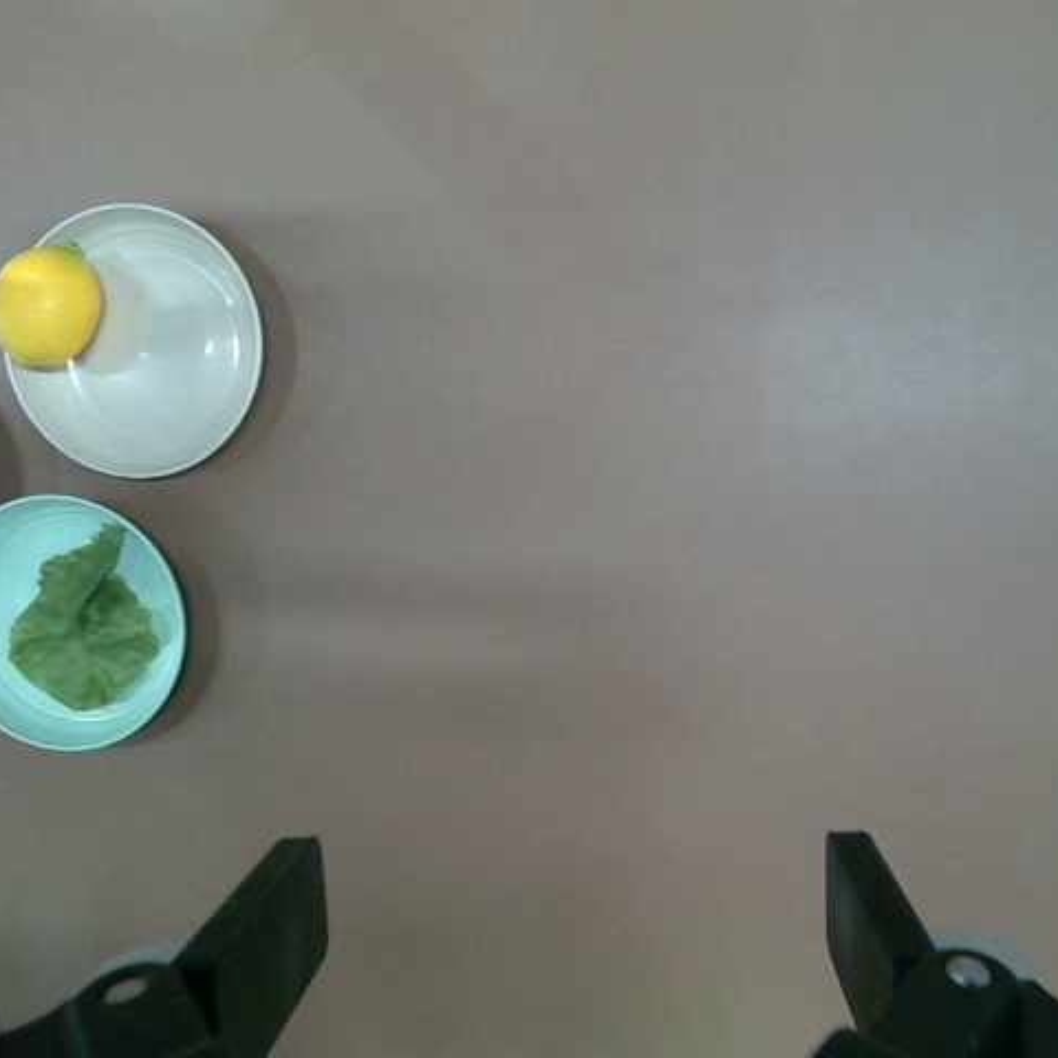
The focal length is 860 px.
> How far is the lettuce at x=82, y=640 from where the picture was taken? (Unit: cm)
65.0
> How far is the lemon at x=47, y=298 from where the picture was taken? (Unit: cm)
57.3
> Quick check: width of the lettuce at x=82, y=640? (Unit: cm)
10.7
